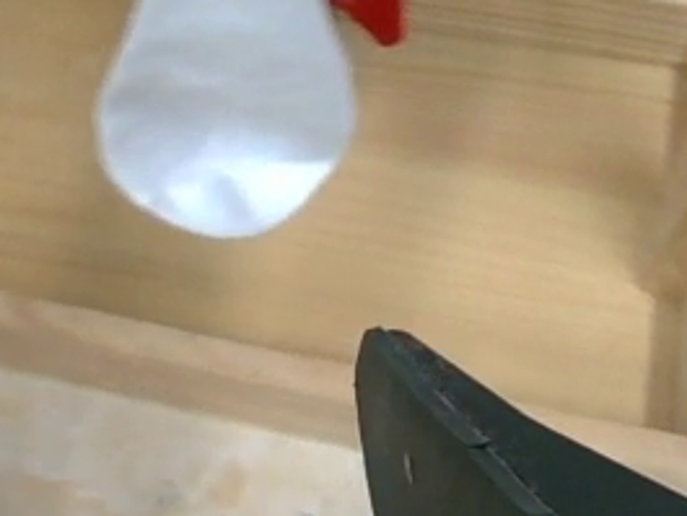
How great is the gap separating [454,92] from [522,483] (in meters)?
0.481

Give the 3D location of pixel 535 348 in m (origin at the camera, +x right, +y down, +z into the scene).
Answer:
(0.080, 0.038, 0.503)

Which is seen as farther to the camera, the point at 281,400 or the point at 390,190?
the point at 390,190

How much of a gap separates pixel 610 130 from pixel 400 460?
449mm

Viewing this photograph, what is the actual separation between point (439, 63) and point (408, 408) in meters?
0.462

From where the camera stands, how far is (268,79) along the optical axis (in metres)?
0.299

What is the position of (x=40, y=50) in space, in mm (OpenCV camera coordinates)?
(-160, -110, 572)

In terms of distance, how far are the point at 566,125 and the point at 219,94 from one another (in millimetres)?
293

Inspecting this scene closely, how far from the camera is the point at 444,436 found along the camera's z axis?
11.1 cm

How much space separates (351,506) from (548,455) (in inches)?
14.93

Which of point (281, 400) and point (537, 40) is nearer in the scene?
point (281, 400)

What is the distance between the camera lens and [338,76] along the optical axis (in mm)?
311

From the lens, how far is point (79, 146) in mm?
546

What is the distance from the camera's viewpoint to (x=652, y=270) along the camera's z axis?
19.67 inches

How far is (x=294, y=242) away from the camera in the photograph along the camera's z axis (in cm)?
52.5

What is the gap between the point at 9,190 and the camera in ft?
1.750

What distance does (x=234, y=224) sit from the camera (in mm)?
328

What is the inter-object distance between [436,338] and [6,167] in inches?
8.81

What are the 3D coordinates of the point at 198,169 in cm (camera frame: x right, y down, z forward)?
(-4.1, -2.5, 31.2)

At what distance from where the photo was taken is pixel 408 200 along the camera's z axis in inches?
21.08
